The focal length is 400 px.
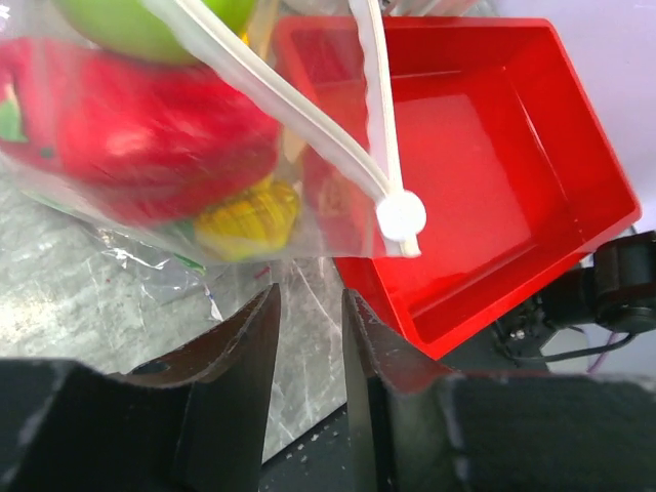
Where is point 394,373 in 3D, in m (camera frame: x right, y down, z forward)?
(0.012, 0.023, 0.073)

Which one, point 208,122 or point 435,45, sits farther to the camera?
point 435,45

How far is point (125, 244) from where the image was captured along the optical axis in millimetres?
291

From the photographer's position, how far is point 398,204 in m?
0.140

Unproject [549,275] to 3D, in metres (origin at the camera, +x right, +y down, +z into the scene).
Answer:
(0.220, 0.026, 0.392)

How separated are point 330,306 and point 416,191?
0.555ft

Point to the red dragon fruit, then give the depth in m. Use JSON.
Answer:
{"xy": [144, 132], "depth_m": 0.150}

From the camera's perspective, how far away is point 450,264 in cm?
43.4

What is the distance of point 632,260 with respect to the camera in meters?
0.369

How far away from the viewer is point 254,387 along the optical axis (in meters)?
0.095

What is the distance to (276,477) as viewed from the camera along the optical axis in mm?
298

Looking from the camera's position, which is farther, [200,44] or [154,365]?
[200,44]

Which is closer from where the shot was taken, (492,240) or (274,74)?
(274,74)

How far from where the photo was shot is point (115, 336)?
274mm

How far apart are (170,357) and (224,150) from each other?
0.322ft

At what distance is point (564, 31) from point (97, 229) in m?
0.694

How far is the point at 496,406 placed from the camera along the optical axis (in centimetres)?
3.1

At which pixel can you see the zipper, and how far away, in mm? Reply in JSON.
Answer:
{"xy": [306, 124], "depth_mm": 125}

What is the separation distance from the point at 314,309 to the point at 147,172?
0.217 meters
